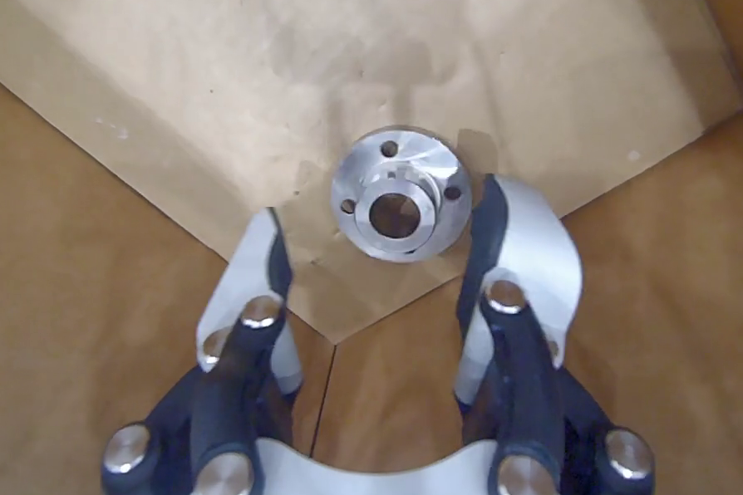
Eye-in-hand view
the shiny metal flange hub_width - 5.4 centimetres
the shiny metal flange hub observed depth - 14.9 centimetres
